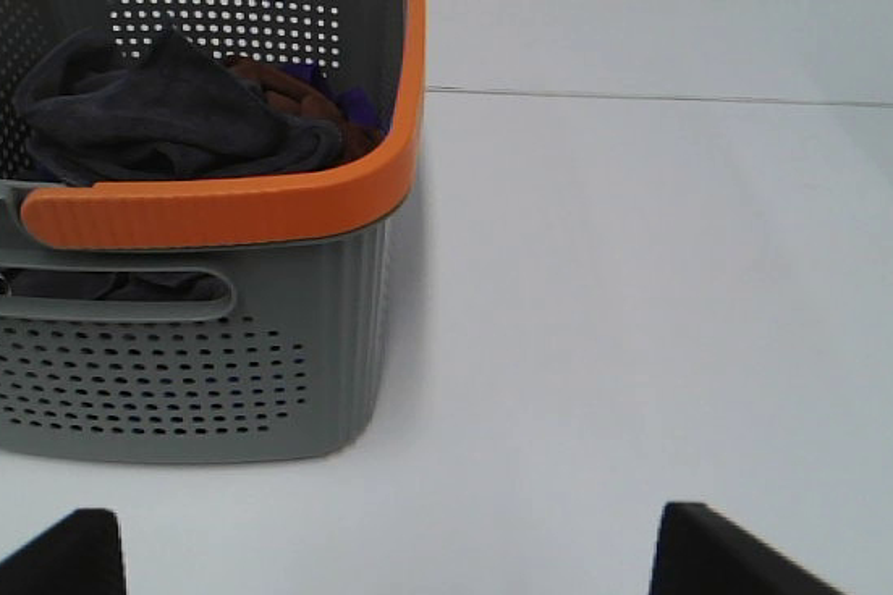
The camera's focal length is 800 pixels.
(1) Find any towel. Give the pixel, then the depth in centimeters. Format: JSON
Solution: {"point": [156, 113], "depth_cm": 45.4}
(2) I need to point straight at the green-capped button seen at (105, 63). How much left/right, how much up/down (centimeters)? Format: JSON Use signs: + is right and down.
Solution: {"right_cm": null, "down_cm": null}
